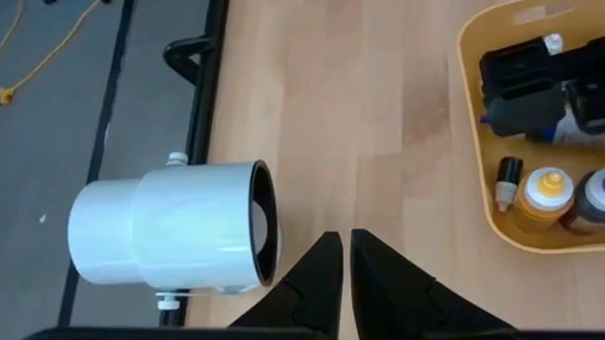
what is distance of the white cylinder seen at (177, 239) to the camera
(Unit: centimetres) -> Around 29.5 cm.
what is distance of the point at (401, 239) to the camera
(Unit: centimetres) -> Around 37.5 cm.
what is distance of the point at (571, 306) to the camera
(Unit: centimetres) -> Around 30.7 cm.
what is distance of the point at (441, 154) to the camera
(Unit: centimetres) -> Around 38.5 cm.
